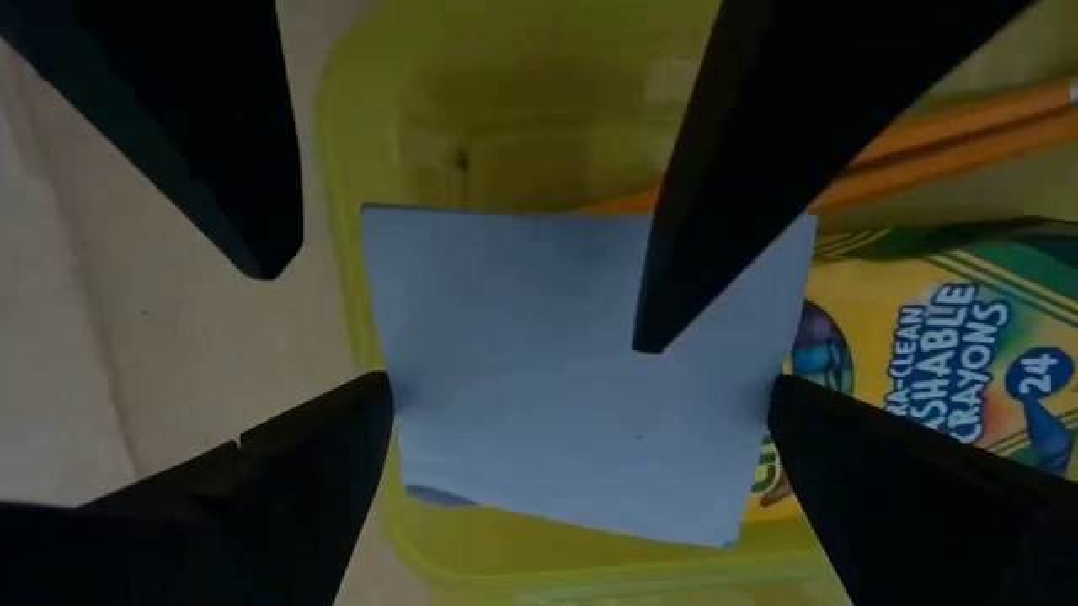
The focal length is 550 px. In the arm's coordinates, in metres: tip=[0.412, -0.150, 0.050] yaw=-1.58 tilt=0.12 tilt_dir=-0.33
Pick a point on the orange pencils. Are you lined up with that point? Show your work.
Orange pencils: pixel (976, 137)
Going straight down, the gripper lands at: (593, 403)
Gap right in the image ≈ 0.105 m
Gap up in the image ≈ 0.055 m
Image right, in the arm's axes = (cos(yaw), sin(yaw)) = (cos(-1.58), sin(-1.58)) = (-0.009, -1.000)
Image up, in the arm's axes = (-sin(yaw), cos(yaw)) = (1.000, -0.009)
Move = gap right × image right + gap up × image up = 0.105 × (-0.009, -1.000) + 0.055 × (1.000, -0.009) = (0.054, -0.105) m
Target = tip + move = (0.412, -0.150) + (0.054, -0.105) = (0.466, -0.255) m
Length of the move = √(0.054² + (-0.105)²) = 0.118 m
Lined up (within 0.02 m)? 0.118 ≥ 0.02, so no
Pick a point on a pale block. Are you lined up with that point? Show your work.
Pale block: pixel (573, 396)
Going straight down, the gripper lands at: (593, 403)
Gap right in the image ≈ -0.004 m
Gap up in the image ≈ 0.003 m
Image right, in the arm's axes = (cos(yaw), sin(yaw)) = (cos(-1.58), sin(-1.58)) = (-0.009, -1.000)
Image up, in the arm's axes = (-sin(yaw), cos(yaw)) = (1.000, -0.009)
Move = gap right × image right + gap up × image up = -0.004 × (-0.009, -1.000) + 0.003 × (1.000, -0.009) = (0.003, 0.004) m
Target = tip + move = (0.412, -0.150) + (0.003, 0.004) = (0.415, -0.146) m
Length of the move = √(0.003² + 0.004²) = 0.005 m
Lined up (within 0.02 m)? 0.005 < 0.02, so yes
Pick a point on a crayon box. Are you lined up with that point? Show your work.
Crayon box: pixel (944, 379)
Going straight down, the gripper lands at: (593, 403)
Gap right in the image ≈ 0.099 m
Gap up in the image ≈ -0.008 m, ignoring height (the point only appears above the landing spot because of the viewpoint)
Image right, in the arm's axes = (cos(yaw), sin(yaw)) = (cos(-1.58), sin(-1.58)) = (-0.009, -1.000)
Image up, in the arm's axes = (-sin(yaw), cos(yaw)) = (1.000, -0.009)
Move = gap right × image right + gap up × image up = 0.099 × (-0.009, -1.000) + (-0.008) × (1.000, -0.009) = (-0.009, -0.099) m
Target = tip + move = (0.412, -0.150) + (-0.009, -0.099) = (0.403, -0.249) m
Length of the move = √((-0.009)² + (-0.099)²) = 0.099 m
Lined up (within 0.02 m)? 0.099 ≥ 0.02, so no
